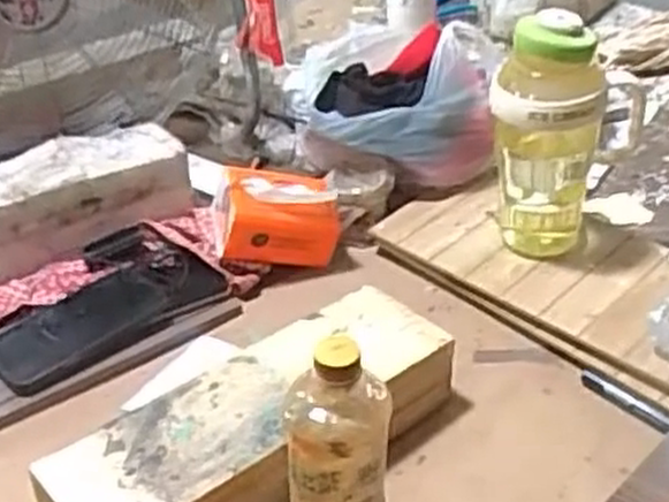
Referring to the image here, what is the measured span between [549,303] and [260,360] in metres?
0.307

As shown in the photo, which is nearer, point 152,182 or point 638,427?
point 638,427

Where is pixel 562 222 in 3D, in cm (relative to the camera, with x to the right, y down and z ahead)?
(24.6, -3.0, 95.9)

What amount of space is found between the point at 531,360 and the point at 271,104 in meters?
0.609

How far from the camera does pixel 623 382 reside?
2.624ft

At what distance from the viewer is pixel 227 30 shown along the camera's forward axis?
1.201 meters

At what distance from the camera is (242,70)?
122.3 cm

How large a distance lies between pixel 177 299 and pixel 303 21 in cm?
82.8

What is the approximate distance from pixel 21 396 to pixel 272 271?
0.970 ft

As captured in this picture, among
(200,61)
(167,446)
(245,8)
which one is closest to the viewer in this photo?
(167,446)

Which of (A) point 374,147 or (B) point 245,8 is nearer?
(A) point 374,147

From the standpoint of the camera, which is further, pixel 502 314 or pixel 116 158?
pixel 116 158

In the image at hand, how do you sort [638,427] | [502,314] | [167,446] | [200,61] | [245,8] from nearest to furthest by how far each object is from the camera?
[167,446] < [638,427] < [502,314] < [245,8] < [200,61]

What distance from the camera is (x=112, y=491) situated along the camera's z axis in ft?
2.068

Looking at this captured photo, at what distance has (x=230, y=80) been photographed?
4.146 ft

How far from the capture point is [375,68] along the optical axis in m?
1.134

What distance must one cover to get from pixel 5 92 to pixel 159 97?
8.58 inches

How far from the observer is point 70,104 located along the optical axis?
128.4 centimetres

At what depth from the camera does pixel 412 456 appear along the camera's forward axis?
75.8cm

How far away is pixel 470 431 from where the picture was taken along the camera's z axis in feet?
2.577

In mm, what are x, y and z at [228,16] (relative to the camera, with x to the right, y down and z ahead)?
(-142, -315, 1195)

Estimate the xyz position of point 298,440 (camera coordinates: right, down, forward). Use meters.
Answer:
(-0.023, 0.122, 0.574)

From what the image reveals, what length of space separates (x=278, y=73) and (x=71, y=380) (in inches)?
26.29
